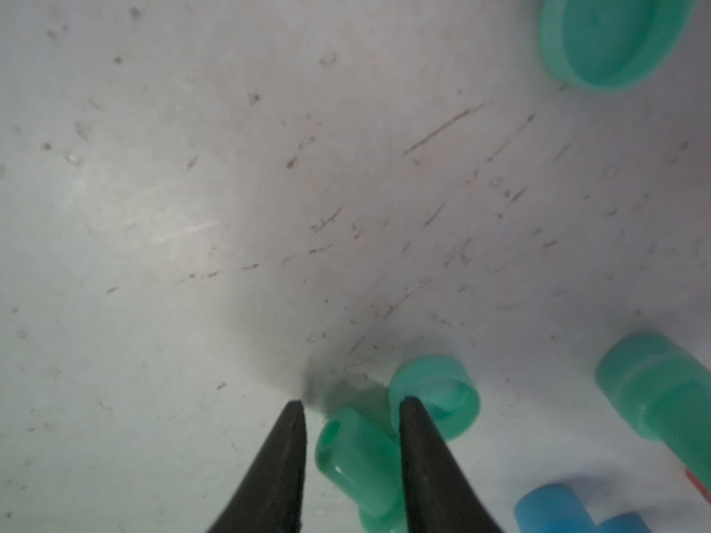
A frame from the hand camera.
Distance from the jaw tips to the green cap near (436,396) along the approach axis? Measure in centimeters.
0.7 cm.
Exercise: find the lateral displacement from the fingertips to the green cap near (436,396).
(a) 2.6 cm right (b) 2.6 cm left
(a)
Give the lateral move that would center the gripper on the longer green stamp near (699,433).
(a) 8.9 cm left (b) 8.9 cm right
(b)
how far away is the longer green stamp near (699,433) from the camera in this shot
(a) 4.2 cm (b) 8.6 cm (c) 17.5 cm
(b)
